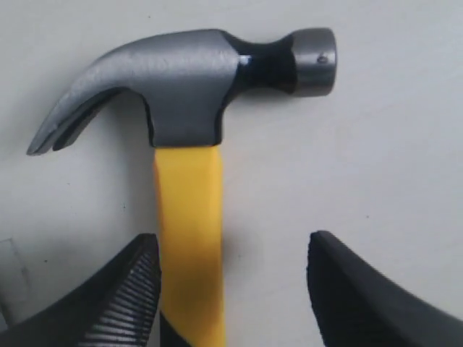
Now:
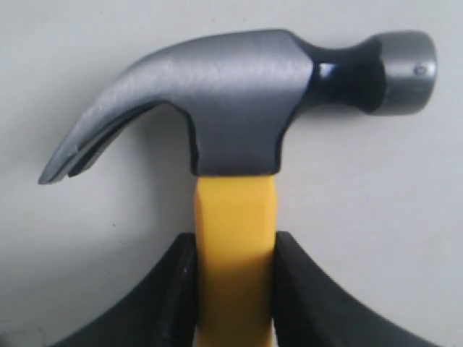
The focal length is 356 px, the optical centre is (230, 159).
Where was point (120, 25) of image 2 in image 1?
out of view
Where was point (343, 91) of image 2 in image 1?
moved
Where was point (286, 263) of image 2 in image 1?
on the gripper
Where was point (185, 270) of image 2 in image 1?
on the gripper
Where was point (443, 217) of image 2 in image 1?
[353, 106]
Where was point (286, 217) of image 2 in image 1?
hidden
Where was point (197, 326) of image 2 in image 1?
moved
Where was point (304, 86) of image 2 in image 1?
moved
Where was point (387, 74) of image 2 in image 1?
moved
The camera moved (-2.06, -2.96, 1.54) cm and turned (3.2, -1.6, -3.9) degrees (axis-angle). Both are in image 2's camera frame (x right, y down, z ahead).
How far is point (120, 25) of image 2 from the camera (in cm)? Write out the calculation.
Same point in image 1: out of view, so can't triangulate
Depth by eye ≈ 13.1 cm
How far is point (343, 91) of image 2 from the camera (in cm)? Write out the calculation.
Same point in image 1: it moved, so can't triangulate
Depth by eye ≈ 9.2 cm
